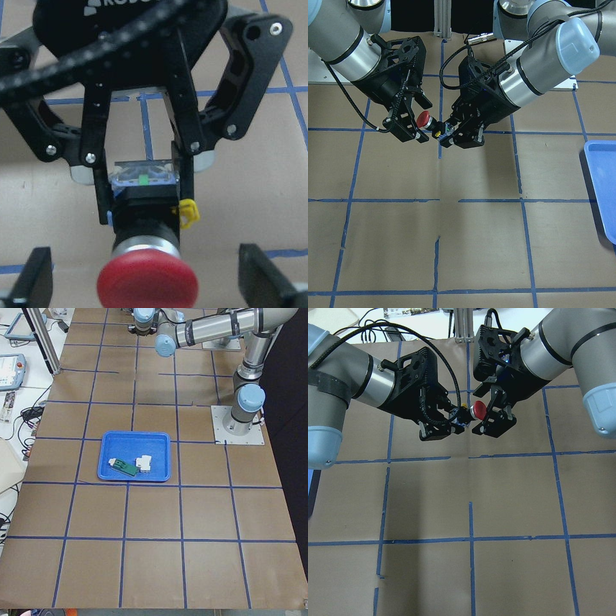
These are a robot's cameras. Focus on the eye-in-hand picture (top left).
Current distance from fingertips to the cap at (147, 285), in inches?
Answer: 1.4 inches
